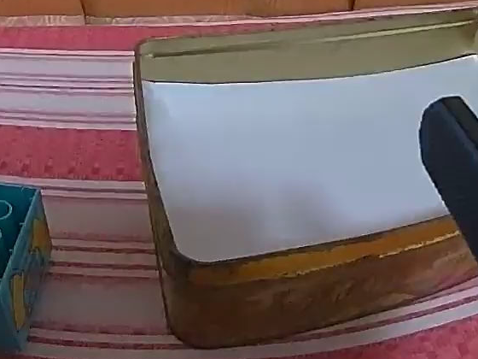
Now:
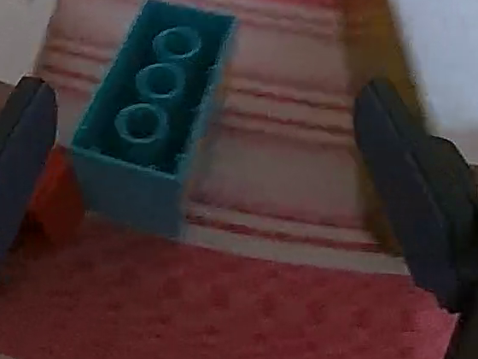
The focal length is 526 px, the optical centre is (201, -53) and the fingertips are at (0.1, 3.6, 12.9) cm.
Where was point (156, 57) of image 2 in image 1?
out of view
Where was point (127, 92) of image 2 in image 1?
out of view
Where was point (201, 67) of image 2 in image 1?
[15, 223]
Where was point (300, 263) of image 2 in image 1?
out of view
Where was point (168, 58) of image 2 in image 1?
out of view
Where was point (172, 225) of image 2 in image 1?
[14, 340]
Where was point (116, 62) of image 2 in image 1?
out of view
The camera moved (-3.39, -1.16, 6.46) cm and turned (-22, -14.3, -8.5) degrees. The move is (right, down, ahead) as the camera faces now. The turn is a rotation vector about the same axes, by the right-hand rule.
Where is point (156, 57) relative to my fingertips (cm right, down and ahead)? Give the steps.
In image 1: out of view, so can't triangulate
Depth ~ 16.5 cm
Right of the camera = (x - centre x) * depth / focal length = (156 - 201) * 16.5 / 526 = -1.4 cm
Down from the camera = (y - centre y) * depth / focal length = (57 - (-53)) * 16.5 / 526 = 3.5 cm
From the fingertips = (right, down, depth) - fingertips = (-1.4, 3.5, 16.5) - (0.1, 3.6, 12.9) = (-1.5, -0.1, 3.6) cm
Between the fingers? no
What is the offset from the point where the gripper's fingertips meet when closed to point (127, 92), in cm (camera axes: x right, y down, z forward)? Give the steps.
In image 1: out of view, so can't triangulate
Depth ~ 15.4 cm
Right of the camera ~ -2.2 cm
Down from the camera ~ 4.4 cm
From the fingertips = (right, down, depth) - fingertips = (-2.2, 4.4, 15.4) - (0.1, 3.6, 12.9) = (-2.3, 0.8, 2.5) cm
Between the fingers? no
